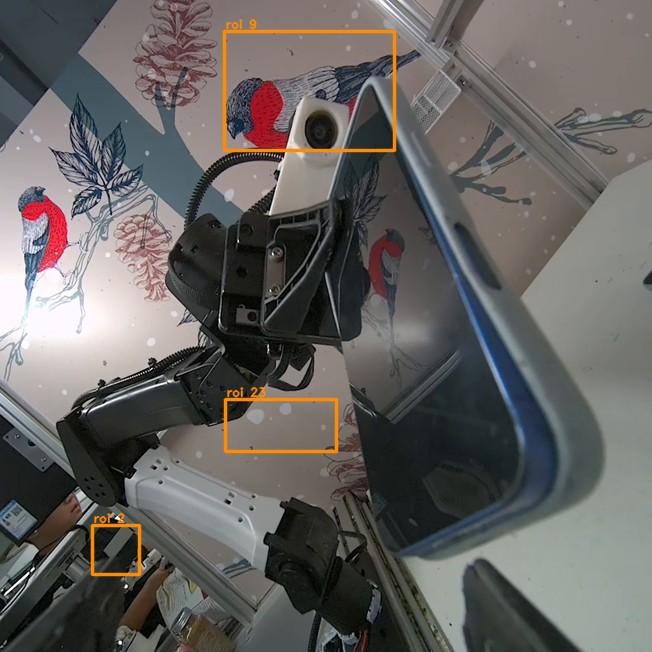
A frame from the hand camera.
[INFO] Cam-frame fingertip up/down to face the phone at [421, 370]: Up.
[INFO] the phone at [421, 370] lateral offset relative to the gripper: Right: 0.04 metres.
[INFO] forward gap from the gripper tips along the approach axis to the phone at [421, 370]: 0.03 metres.
